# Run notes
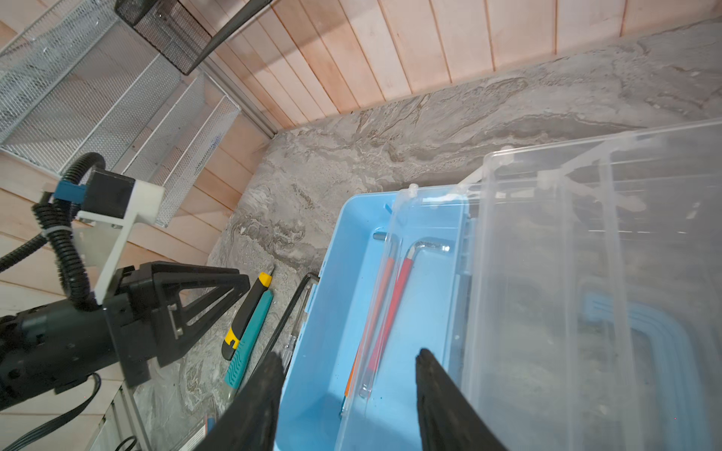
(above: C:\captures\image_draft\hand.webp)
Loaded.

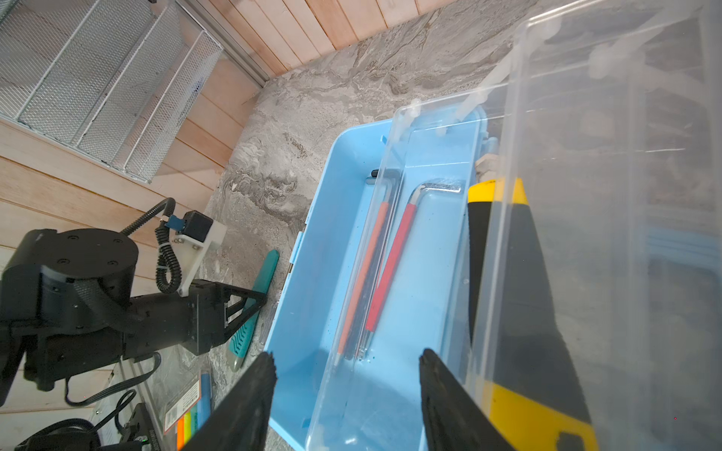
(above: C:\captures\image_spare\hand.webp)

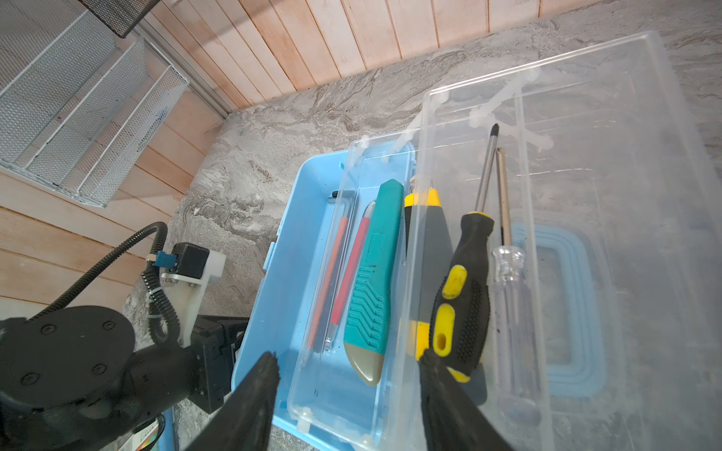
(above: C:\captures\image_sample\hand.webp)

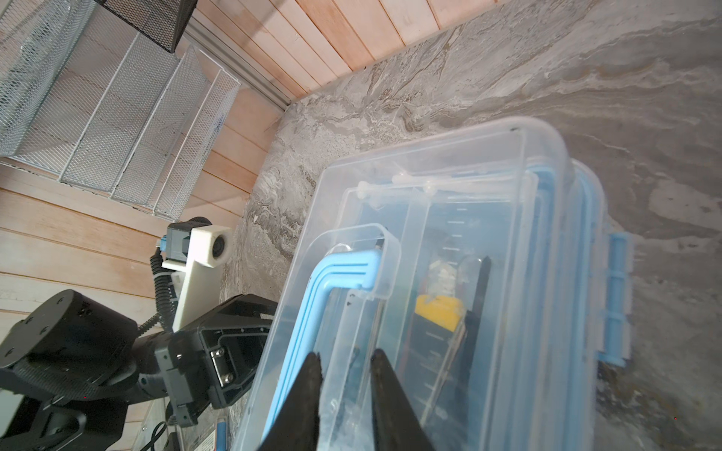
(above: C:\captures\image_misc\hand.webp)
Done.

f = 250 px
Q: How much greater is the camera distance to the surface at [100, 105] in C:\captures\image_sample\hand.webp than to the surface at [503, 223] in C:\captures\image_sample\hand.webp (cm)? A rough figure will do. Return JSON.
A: {"estimate_cm": 39}
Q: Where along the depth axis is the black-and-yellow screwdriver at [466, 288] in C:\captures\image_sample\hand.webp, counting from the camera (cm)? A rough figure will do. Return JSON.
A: {"estimate_cm": 13}
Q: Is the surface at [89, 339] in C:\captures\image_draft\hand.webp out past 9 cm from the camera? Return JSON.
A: {"estimate": true}
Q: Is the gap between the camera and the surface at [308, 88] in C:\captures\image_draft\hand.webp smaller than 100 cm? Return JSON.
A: {"estimate": true}
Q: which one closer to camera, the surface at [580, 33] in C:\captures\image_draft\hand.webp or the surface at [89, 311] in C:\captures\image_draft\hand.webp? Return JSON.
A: {"estimate": "surface at [89, 311] in C:\\captures\\image_draft\\hand.webp"}
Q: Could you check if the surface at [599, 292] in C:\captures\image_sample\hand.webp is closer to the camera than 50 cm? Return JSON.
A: {"estimate": true}
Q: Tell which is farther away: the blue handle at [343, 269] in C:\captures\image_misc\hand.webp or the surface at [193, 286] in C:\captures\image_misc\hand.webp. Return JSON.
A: {"estimate": "surface at [193, 286] in C:\\captures\\image_misc\\hand.webp"}
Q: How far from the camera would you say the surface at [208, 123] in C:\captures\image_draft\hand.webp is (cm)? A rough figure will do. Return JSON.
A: {"estimate_cm": 59}
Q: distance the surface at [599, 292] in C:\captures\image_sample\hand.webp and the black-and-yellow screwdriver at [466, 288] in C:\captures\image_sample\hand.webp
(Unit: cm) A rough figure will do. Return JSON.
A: {"estimate_cm": 16}
